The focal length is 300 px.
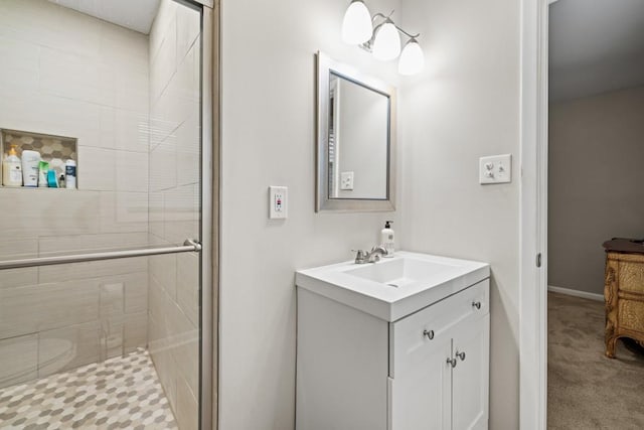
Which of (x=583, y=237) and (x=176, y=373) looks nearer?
(x=176, y=373)

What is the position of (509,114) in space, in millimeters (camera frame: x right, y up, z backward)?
(822, 441, -1310)

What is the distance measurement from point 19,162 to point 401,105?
1638 millimetres

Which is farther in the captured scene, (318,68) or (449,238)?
(449,238)

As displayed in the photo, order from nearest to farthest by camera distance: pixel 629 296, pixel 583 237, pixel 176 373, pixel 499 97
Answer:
pixel 176 373 → pixel 499 97 → pixel 629 296 → pixel 583 237

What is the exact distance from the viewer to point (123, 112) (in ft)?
3.13

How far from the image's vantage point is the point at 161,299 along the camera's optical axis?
106cm

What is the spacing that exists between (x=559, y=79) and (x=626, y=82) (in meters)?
0.72

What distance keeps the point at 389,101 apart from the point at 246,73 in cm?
85

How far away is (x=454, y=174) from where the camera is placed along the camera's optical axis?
1500 millimetres

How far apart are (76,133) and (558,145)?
4.82 m

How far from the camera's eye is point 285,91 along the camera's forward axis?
1.21m

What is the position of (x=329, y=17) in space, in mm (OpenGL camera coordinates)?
(34, 896, -1358)

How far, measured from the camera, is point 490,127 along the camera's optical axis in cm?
137

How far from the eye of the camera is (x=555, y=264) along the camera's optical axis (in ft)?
12.8

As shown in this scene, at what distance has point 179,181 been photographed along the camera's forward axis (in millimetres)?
1080

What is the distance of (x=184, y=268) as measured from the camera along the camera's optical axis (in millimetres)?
1079

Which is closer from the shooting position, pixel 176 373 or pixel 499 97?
pixel 176 373

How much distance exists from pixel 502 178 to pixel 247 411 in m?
1.40

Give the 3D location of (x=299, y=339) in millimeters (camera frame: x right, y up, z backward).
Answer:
(-92, -510, -1221)

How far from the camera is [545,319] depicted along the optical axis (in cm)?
128

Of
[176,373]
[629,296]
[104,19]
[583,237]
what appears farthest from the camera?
[583,237]

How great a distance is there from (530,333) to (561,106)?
3.85m
